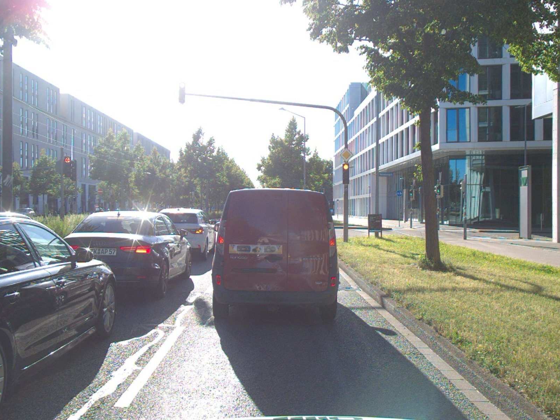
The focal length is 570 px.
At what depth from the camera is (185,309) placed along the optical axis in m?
8.54

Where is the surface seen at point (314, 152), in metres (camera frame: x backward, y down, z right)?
(-69.87, -6.83, 4.22)

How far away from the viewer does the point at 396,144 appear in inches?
2667

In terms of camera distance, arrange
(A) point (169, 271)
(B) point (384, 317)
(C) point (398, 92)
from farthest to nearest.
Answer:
(C) point (398, 92)
(A) point (169, 271)
(B) point (384, 317)

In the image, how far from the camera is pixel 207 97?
23.5m

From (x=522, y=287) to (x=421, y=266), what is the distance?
337cm

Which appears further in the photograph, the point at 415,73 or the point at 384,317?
the point at 415,73

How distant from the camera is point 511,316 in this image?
24.9ft

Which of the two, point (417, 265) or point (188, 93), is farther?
point (188, 93)

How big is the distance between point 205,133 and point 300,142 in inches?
464

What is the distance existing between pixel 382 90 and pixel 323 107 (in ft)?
31.0

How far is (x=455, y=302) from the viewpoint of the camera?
334 inches

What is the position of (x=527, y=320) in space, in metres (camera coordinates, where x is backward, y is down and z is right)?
(-7.19, 1.35, 3.16)

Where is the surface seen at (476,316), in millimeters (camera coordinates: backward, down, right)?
(-7290, 1312, 2540)

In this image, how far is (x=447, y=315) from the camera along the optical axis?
7405 millimetres

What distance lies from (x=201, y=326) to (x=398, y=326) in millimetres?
2642

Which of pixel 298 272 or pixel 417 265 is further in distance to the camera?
pixel 417 265

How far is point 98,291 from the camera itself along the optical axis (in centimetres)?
606

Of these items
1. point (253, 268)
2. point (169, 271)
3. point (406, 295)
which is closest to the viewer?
point (253, 268)

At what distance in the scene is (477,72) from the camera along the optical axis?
1332cm

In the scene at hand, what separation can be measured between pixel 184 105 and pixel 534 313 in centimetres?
1808

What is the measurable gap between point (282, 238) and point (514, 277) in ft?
22.6

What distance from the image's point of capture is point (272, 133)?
69425 mm
